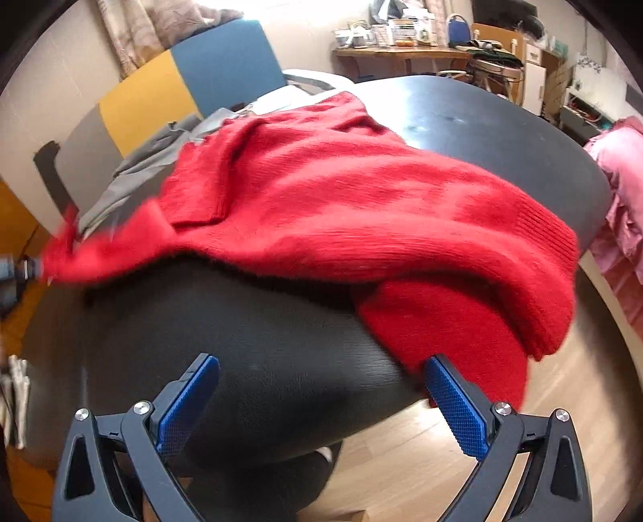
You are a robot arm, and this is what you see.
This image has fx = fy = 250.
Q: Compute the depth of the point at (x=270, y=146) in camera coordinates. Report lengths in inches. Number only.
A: 8.3
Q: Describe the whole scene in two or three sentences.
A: A red knitted garment is draped over a dark, smooth padded surface in a room with a light wood floor, with a pair of black gripper fingers with blue pads reaching in from the bottom. Behind it are a backrest with blue, yellow and grey panels and a cluttered wooden desk. Pink fabric is visible at the right edge.
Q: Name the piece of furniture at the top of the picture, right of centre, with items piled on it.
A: A wooden desk
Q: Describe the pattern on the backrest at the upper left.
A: Wide blue, yellow and grey colour blocks
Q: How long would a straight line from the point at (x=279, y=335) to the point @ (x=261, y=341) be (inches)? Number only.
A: 0.5
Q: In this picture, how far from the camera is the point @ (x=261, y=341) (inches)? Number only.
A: 6.2
